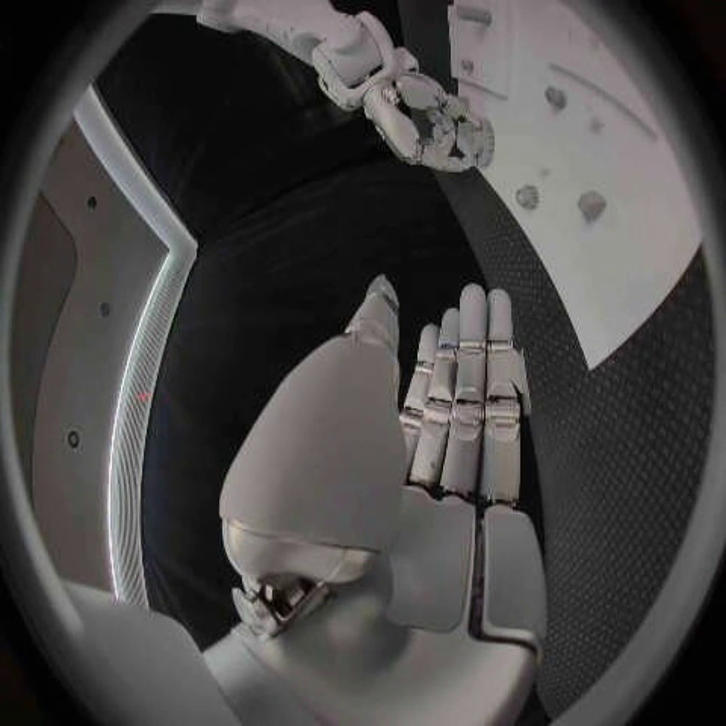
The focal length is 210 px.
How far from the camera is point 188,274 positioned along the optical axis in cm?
123.5

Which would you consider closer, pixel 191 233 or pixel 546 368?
pixel 546 368

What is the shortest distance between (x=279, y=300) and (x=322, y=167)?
87.7 cm

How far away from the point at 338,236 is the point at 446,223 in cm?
50.8

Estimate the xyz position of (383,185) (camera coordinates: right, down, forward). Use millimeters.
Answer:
(91, -796, 1005)

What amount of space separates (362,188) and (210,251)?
1.202 m

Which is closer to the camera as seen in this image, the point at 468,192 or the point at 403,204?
the point at 468,192

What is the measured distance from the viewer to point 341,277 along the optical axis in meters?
0.824

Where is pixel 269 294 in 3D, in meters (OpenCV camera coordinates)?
(-0.454, -0.259, 0.896)

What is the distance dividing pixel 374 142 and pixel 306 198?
1.742 ft

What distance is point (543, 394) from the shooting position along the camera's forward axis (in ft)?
0.649

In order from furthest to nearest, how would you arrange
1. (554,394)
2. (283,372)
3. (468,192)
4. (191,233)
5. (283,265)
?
(191,233), (283,265), (283,372), (468,192), (554,394)

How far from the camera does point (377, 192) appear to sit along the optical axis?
986mm

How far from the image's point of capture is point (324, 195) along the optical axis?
108.8 cm

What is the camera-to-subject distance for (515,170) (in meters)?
0.171

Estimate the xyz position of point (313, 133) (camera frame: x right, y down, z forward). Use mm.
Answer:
(-329, -1137, 967)

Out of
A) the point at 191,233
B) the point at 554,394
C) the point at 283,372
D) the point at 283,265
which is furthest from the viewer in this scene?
the point at 191,233

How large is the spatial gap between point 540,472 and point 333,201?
4.136 feet

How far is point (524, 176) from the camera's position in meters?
0.159

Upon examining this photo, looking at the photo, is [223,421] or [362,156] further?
[362,156]

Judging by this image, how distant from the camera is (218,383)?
2.637 feet

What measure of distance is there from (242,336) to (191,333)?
50.8 centimetres

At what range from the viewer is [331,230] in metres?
0.947
